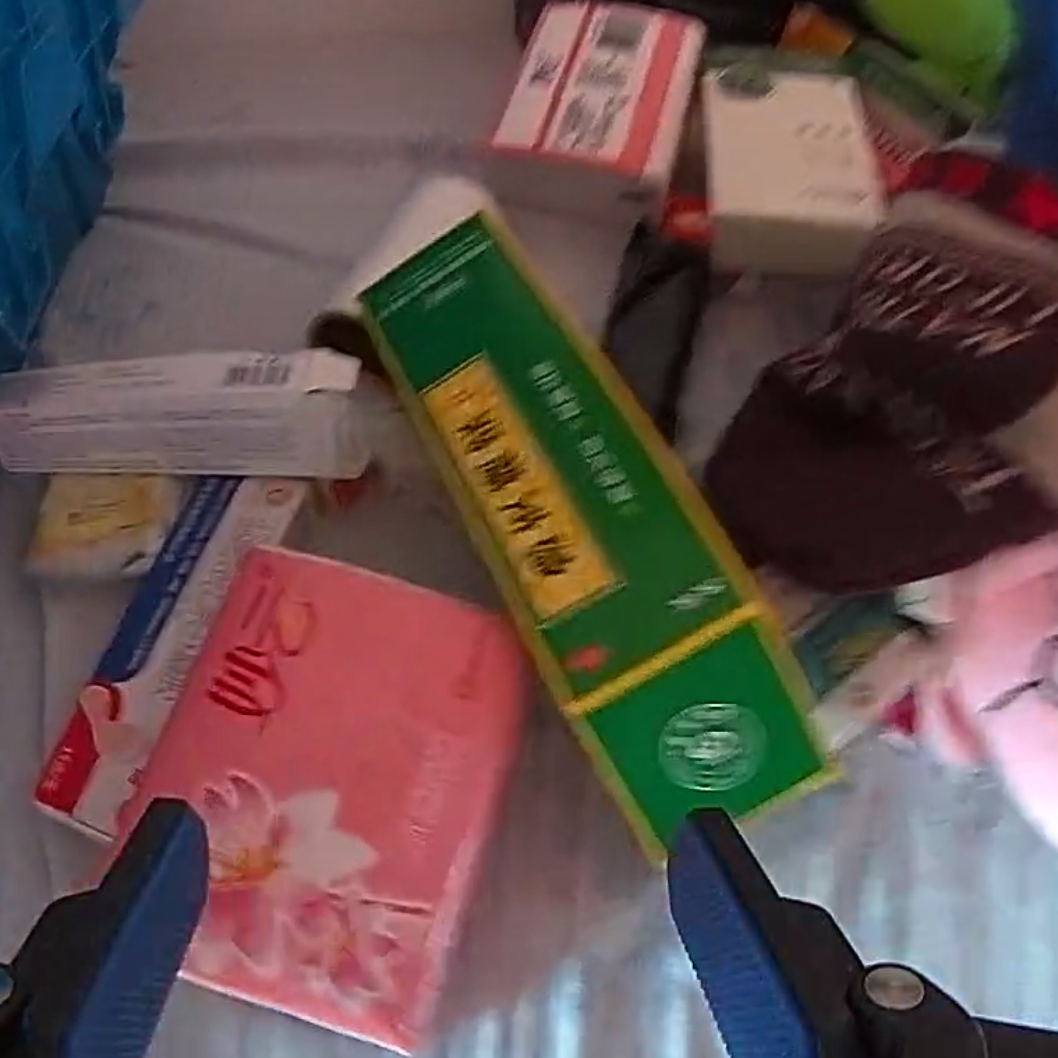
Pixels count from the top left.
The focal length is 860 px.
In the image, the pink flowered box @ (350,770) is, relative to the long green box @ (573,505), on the left.
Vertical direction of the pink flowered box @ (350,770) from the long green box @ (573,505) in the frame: down
